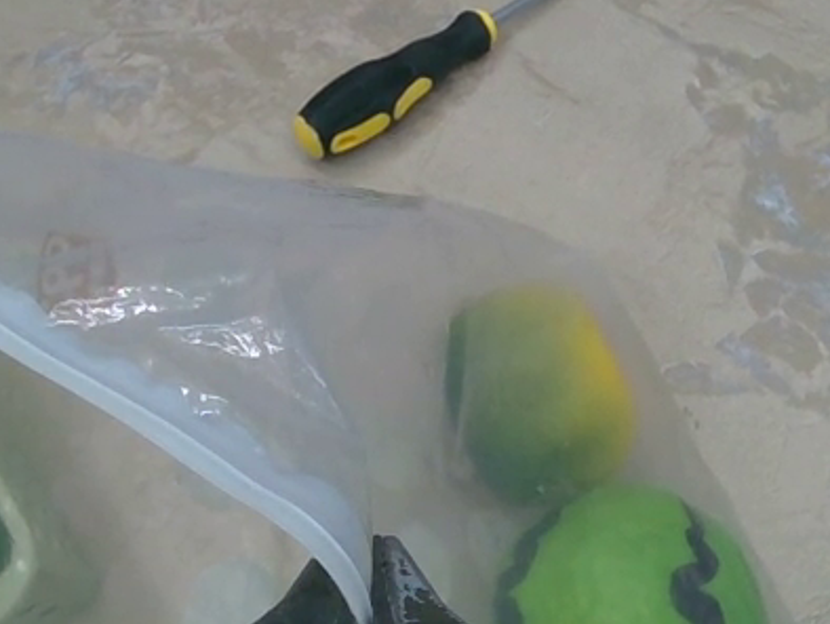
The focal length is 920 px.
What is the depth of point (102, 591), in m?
0.34
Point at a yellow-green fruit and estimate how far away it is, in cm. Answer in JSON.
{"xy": [538, 391], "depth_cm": 35.9}
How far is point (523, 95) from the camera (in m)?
0.41
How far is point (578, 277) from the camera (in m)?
0.37
